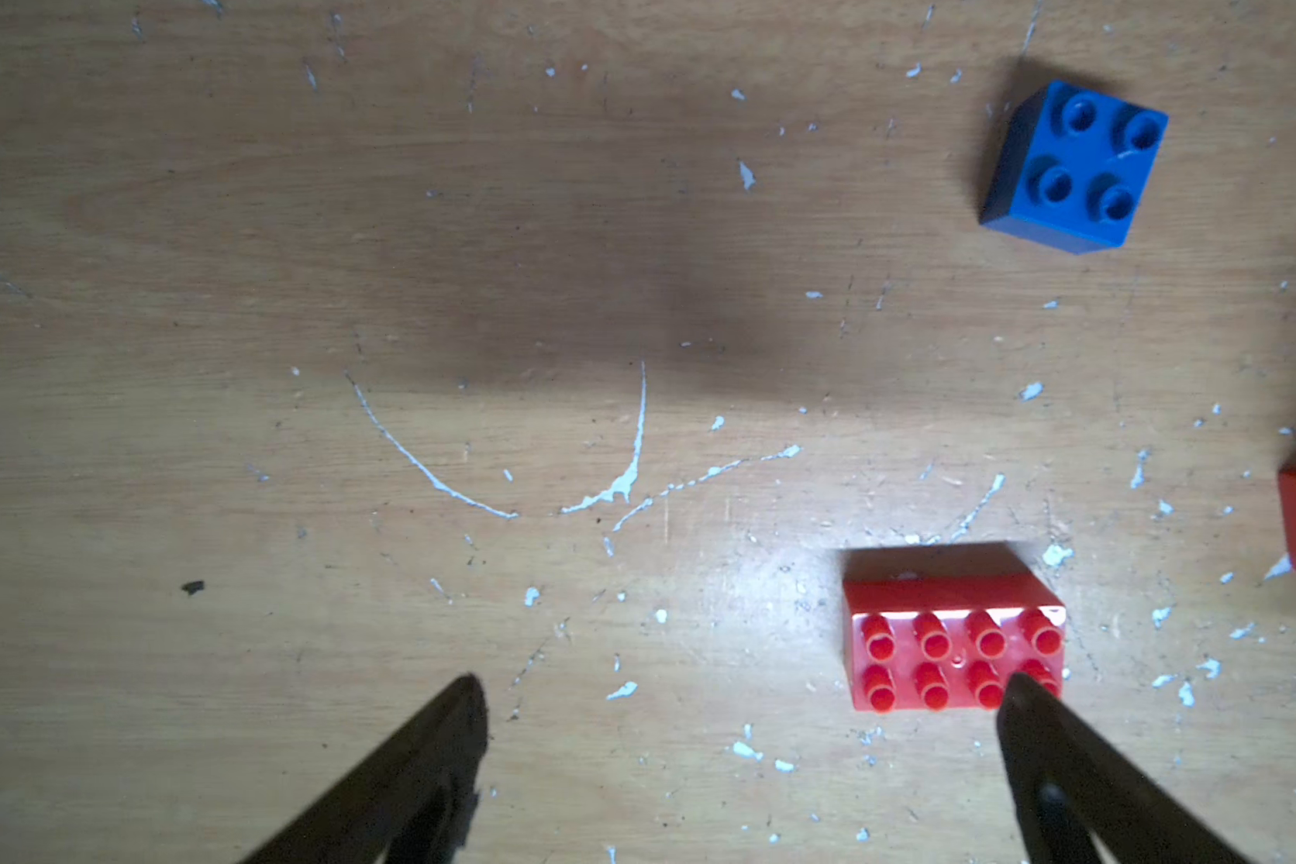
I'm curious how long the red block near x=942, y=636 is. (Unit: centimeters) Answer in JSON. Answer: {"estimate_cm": 6}
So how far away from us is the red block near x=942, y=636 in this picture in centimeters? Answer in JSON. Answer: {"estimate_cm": 15}
